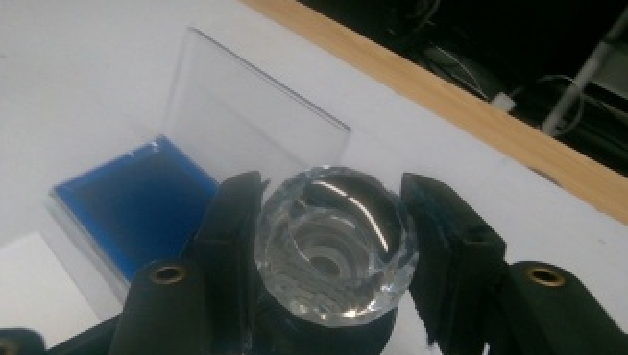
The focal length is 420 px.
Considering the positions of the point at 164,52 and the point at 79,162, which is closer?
the point at 79,162

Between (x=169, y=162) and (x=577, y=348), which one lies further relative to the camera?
(x=169, y=162)

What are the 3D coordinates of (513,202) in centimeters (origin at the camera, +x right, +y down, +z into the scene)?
(15.7, 2.0, 33.4)

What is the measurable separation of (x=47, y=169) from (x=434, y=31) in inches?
75.45

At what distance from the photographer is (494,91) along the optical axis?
1.77 meters

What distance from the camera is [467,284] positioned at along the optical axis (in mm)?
78

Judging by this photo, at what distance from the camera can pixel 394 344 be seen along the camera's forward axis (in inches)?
9.25

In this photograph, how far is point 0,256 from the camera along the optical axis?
23.7 centimetres

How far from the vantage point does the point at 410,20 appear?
6.063ft

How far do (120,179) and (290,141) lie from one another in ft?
0.40

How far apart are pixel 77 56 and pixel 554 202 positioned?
1.460ft

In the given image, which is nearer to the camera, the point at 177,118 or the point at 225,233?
the point at 225,233

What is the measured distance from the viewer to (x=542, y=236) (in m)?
0.31

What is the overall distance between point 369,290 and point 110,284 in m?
0.20

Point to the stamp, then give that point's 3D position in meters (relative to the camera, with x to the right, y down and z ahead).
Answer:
(333, 254), at (0.004, 0.017, 0.089)

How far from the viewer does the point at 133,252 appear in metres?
0.24

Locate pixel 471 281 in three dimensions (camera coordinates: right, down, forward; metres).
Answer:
(0.029, 0.019, 0.078)

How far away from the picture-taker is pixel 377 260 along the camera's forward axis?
88 mm
